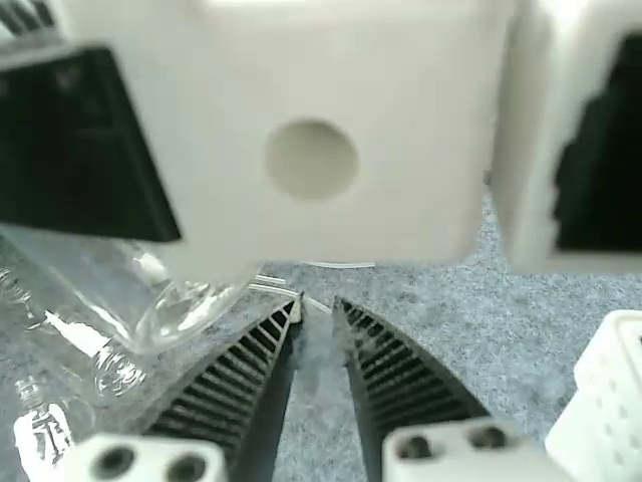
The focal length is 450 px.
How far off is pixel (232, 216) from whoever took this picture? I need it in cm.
6.0 centimetres
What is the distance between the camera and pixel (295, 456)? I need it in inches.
8.4 inches
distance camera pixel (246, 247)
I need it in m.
0.062 metres
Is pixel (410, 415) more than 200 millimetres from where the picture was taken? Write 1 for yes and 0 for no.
0
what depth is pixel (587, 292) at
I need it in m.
0.287 metres
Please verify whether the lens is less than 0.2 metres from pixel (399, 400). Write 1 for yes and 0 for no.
1
